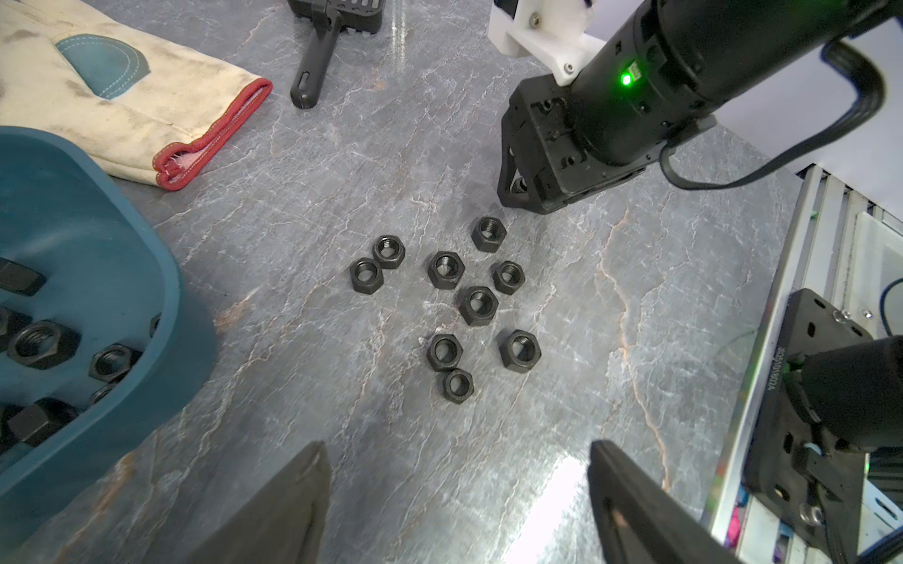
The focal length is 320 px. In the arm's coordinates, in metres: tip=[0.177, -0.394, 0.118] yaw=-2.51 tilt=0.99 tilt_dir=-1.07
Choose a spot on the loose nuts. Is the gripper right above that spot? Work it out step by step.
Loose nuts: pixel (478, 305)
Going straight down, the gripper lands at: (423, 461)
Gap right in the picture ≈ 0.036 m
Gap up in the picture ≈ 0.093 m
Picture right, in the arm's axes = (cos(yaw), sin(yaw)) = (cos(-2.51), sin(-2.51)) = (-0.807, -0.590)
Picture up, in the arm's axes = (-sin(yaw), cos(yaw)) = (0.590, -0.807)
Move = gap right · picture right + gap up · picture up = 0.036 · (-0.807, -0.590) + 0.093 · (0.590, -0.807) = (0.026, -0.096) m
Goal = tip + move = (0.177, -0.394) + (0.026, -0.096) = (0.203, -0.490) m
Distance to move = √(0.026² + (-0.096)²) = 0.099 m
Lined up (within 0.02 m)? 0.099 ≥ 0.02, so no
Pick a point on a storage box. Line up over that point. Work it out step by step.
Storage box: pixel (169, 312)
Going straight down, the gripper lands at: (423, 461)
Gap right in the picture ≈ -0.115 m
Gap up in the picture ≈ 0.052 m
Picture right, in the arm's axes = (cos(yaw), sin(yaw)) = (cos(-2.51), sin(-2.51)) = (-0.807, -0.590)
Picture up, in the arm's axes = (-sin(yaw), cos(yaw)) = (0.590, -0.807)
Move = gap right · picture right + gap up · picture up = -0.115 · (-0.807, -0.590) + 0.052 · (0.590, -0.807) = (0.123, 0.026) m
Goal = tip + move = (0.177, -0.394) + (0.123, 0.026) = (0.300, -0.368) m
Distance to move = √(0.123² + 0.026²) = 0.126 m
Lined up before moving (within 0.02 m)? 0.126 ≥ 0.02, so no
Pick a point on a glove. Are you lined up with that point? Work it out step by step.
Glove: pixel (97, 112)
Going straight down, the gripper lands at: (423, 461)
Gap right in the picture ≈ -0.242 m
Gap up in the picture ≈ 0.206 m
Picture right, in the arm's axes = (cos(yaw), sin(yaw)) = (cos(-2.51), sin(-2.51)) = (-0.807, -0.590)
Picture up, in the arm's axes = (-sin(yaw), cos(yaw)) = (0.590, -0.807)
Move = gap right · picture right + gap up · picture up = -0.242 · (-0.807, -0.590) + 0.206 · (0.590, -0.807) = (0.317, -0.023) m
Goal = tip + move = (0.177, -0.394) + (0.317, -0.023) = (0.494, -0.417) m
Distance to move = √(0.317² + (-0.023)²) = 0.318 m
Lined up (within 0.02 m)? 0.318 ≥ 0.02, so no
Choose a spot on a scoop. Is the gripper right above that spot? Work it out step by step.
Scoop: pixel (318, 64)
Going straight down, the gripper lands at: (423, 461)
Gap right in the picture ≈ -0.111 m
Gap up in the picture ≈ 0.303 m
Picture right, in the arm's axes = (cos(yaw), sin(yaw)) = (cos(-2.51), sin(-2.51)) = (-0.807, -0.590)
Picture up, in the arm's axes = (-sin(yaw), cos(yaw)) = (0.590, -0.807)
Move = gap right · picture right + gap up · picture up = -0.111 · (-0.807, -0.590) + 0.303 · (0.590, -0.807) = (0.268, -0.179) m
Goal = tip + move = (0.177, -0.394) + (0.268, -0.179) = (0.445, -0.573) m
Distance to move = √(0.268² + (-0.179)²) = 0.322 m
Lined up (within 0.02 m)? 0.322 ≥ 0.02, so no
